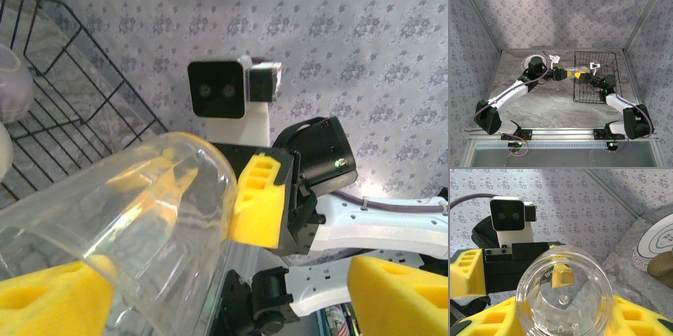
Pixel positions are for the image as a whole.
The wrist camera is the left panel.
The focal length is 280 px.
Looking at this photo, what's the depth of the surface at column 321, row 271? Use a full sentence.
Answer:
From the viewpoint of this photo, the surface at column 321, row 271 is 42.9 centimetres away.
closest to cam between the surface at column 179, row 130 and the pale lilac bowl located at column 13, row 74? Use a full sentence.
Answer:
Looking at the surface at column 179, row 130 and the pale lilac bowl located at column 13, row 74, the camera sits closer to the pale lilac bowl located at column 13, row 74.
Distance of the surface at column 351, row 75 from the lens? Use a full sentence.
Answer:
The surface at column 351, row 75 lies at roughly 58.4 centimetres from the camera.
Tell me the distance between the camera and the surface at column 334, row 89. Use a full sentence.
Answer:
The distance between the lens and the surface at column 334, row 89 is 60.4 centimetres.
From where this photo was taken, how far away is the surface at column 413, row 136? Use a full sentence.
Answer:
The surface at column 413, row 136 appears at a camera distance of 61.2 centimetres.
Estimate the distance between the camera and the surface at column 415, row 119. Use a full sentence.
Answer:
In this image, the depth of the surface at column 415, row 119 is roughly 59.6 centimetres.
